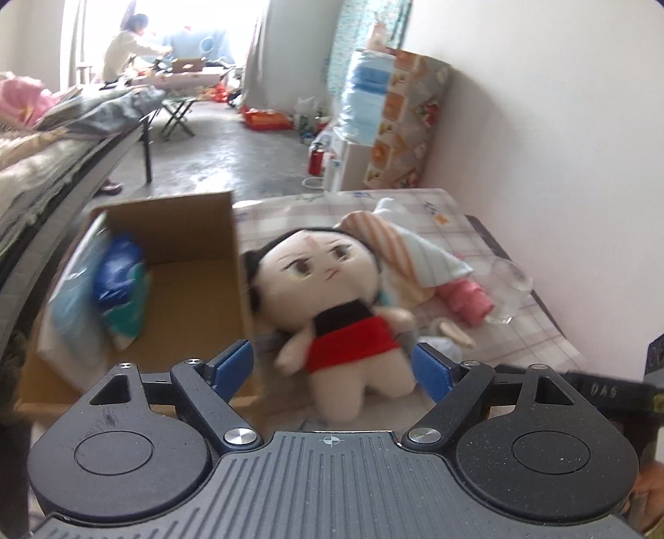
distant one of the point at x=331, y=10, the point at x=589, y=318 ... The point at x=331, y=10.
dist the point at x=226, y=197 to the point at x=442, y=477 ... 40.2cm.
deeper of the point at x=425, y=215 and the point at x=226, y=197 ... The point at x=425, y=215.
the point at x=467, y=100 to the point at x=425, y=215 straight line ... 53.6cm.
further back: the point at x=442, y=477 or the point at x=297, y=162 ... The point at x=297, y=162.
